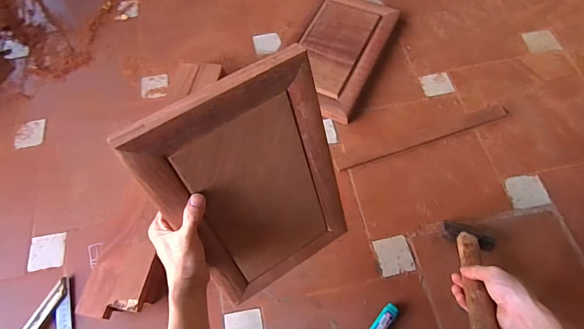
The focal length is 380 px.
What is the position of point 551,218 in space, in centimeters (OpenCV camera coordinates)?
(51.6, 10.7, 74.6)

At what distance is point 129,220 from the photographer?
69.6 centimetres

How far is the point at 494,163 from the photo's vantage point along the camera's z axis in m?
0.803

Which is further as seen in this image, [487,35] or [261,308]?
[487,35]

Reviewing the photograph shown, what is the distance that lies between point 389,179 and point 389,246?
0.470ft

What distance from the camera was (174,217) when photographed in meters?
0.456

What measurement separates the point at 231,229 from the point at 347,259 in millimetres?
290

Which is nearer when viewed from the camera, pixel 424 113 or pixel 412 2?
pixel 424 113

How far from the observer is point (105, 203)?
805 millimetres

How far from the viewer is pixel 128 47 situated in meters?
1.002

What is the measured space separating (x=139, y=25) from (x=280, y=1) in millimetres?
398

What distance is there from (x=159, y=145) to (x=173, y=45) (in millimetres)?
701

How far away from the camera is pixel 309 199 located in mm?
585

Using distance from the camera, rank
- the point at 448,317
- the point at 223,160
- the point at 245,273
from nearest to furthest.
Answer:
the point at 223,160 < the point at 245,273 < the point at 448,317

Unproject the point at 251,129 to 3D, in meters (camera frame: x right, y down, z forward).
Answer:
(-0.049, -0.042, 0.453)

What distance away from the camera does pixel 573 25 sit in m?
0.968

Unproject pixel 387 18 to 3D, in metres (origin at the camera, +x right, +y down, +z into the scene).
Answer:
(0.245, -0.373, 0.962)

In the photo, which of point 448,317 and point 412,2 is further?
point 412,2

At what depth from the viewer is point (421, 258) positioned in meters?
0.719

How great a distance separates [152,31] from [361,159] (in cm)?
67.8

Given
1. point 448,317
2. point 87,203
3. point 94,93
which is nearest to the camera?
point 448,317

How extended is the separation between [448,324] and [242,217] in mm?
425

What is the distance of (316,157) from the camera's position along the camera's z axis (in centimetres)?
53.5
